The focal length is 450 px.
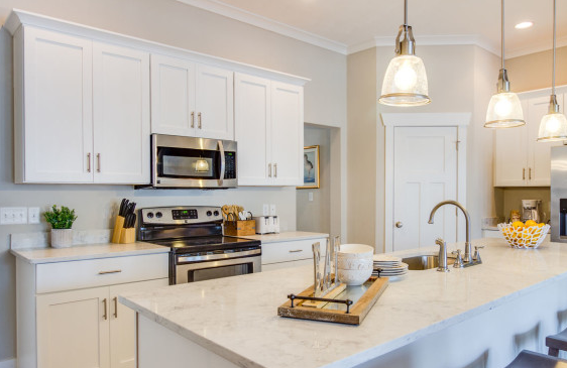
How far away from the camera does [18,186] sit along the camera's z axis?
2.96m

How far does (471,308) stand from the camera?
1337 millimetres

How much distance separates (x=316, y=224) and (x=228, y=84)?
2339 millimetres

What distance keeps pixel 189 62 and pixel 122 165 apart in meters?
0.94

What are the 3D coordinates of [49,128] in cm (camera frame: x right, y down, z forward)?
(-145, -34, 282)

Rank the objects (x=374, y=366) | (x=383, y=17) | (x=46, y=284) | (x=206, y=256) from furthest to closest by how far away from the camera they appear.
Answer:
(x=383, y=17)
(x=206, y=256)
(x=46, y=284)
(x=374, y=366)

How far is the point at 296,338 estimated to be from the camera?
41.9 inches

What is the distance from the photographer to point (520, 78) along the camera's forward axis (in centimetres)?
507

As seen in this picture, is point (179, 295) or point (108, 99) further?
point (108, 99)

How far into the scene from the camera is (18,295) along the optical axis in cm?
288

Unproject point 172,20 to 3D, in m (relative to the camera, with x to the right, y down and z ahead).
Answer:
(-0.90, -1.32, 3.72)

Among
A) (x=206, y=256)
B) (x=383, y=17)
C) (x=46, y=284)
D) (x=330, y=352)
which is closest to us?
(x=330, y=352)

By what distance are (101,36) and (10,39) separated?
58 centimetres

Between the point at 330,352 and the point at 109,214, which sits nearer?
the point at 330,352

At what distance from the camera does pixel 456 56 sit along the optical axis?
4719 millimetres

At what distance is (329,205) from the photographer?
514 centimetres

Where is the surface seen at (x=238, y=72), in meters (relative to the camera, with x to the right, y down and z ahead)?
(-0.37, -0.92, 3.73)

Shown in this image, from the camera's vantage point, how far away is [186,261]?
2950mm

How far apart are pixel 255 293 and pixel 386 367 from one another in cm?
49

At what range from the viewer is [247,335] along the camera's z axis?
1088 millimetres

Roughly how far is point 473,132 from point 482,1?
1323 millimetres

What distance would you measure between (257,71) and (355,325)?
3040 mm

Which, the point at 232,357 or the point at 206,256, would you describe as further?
the point at 206,256
